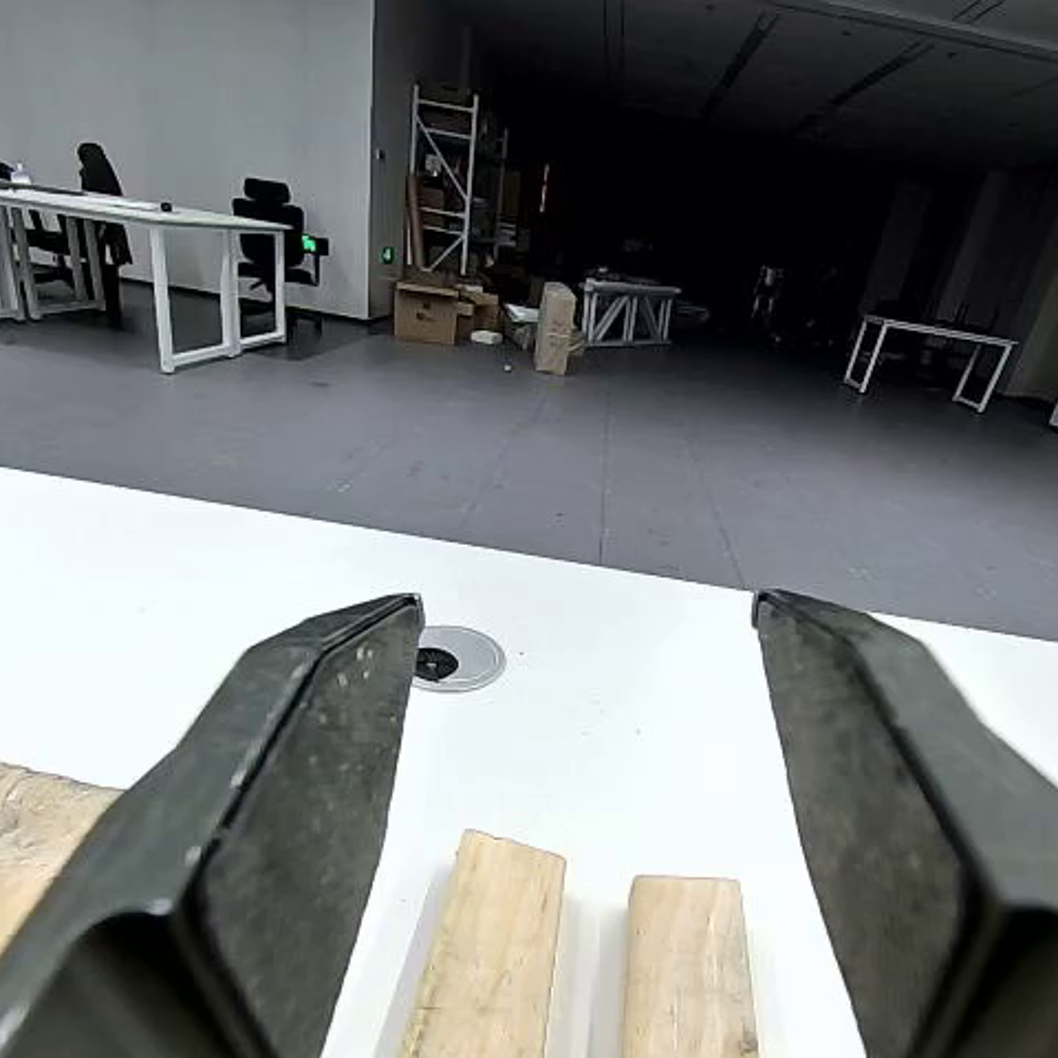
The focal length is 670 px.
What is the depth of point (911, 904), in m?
0.059
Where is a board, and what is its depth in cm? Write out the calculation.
Pixel: (691, 1008)
Edges: (629, 967), (748, 967)
Size in pixels = 748 - 629 = 119 px
Actual size ≈ 3.7 cm
Depth = focal length · actual size / size in pixels = 670 · 3.7 / 119 = 20.8 cm
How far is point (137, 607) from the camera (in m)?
0.333
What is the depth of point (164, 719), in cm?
27.1
